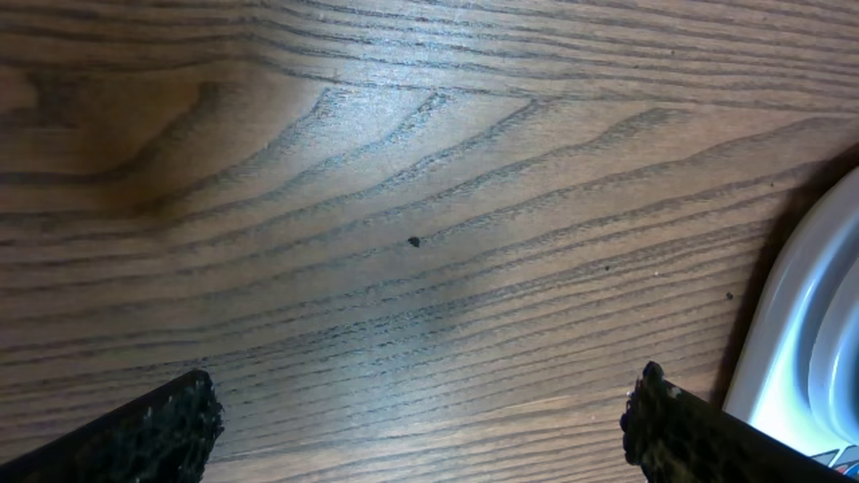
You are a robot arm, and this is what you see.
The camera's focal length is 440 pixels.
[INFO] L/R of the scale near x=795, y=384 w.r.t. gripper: Right.
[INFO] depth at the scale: 19.4 centimetres.
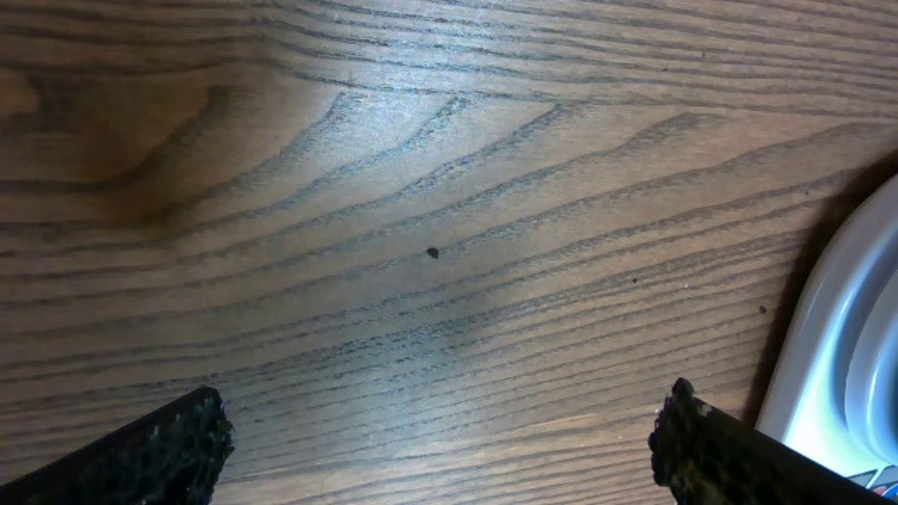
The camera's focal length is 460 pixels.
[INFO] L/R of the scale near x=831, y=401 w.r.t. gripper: Right.
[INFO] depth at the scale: 20.0 centimetres.
